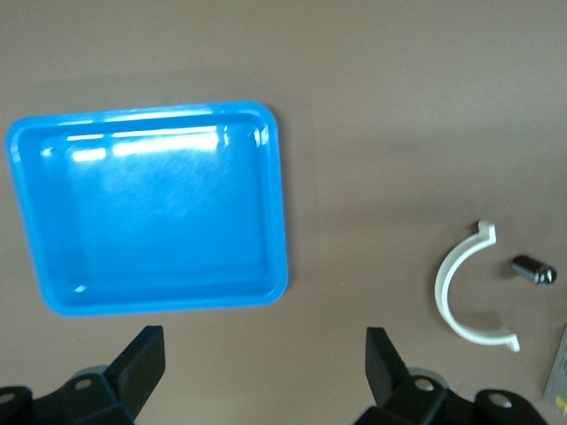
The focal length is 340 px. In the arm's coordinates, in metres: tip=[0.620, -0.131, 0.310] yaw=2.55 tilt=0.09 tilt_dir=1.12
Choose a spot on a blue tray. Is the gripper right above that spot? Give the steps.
Blue tray: at (152, 212)
Going straight down, the gripper lands at: (275, 224)
Gap right in the picture ~ -0.166 m
Gap up in the picture ~ 0.016 m
Picture right, in the arm's axes = (cos(yaw), sin(yaw)) = (cos(2.55), sin(2.55)) = (-0.830, 0.558)
Picture up, in the arm's axes = (-sin(yaw), cos(yaw)) = (-0.558, -0.830)
Move = gap right * picture right + gap up * picture up = -0.166 * (-0.830, 0.558) + 0.016 * (-0.558, -0.830) = (0.129, -0.106) m
Target = tip + move = (0.620, -0.131) + (0.129, -0.106) = (0.749, -0.237) m
Distance to move = sqrt(0.129**2 + (-0.106)**2) = 0.167 m
Lined up (within 0.02 m)? 0.167 >= 0.02, so no
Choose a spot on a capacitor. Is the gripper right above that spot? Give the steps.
Capacitor: at (538, 272)
Going straight down, the gripper lands at: (275, 224)
Gap right in the picture ~ 0.343 m
Gap up in the picture ~ -0.067 m
Picture right, in the arm's axes = (cos(yaw), sin(yaw)) = (cos(2.55), sin(2.55)) = (-0.830, 0.558)
Picture up, in the arm's axes = (-sin(yaw), cos(yaw)) = (-0.558, -0.830)
Move = gap right * picture right + gap up * picture up = 0.343 * (-0.830, 0.558) + (-0.067) * (-0.558, -0.830) = (-0.247, 0.247) m
Target = tip + move = (0.620, -0.131) + (-0.247, 0.247) = (0.373, 0.116) m
Distance to move = sqrt((-0.247)**2 + 0.247**2) = 0.349 m
Lined up (within 0.02 m)? 0.349 >= 0.02, so no
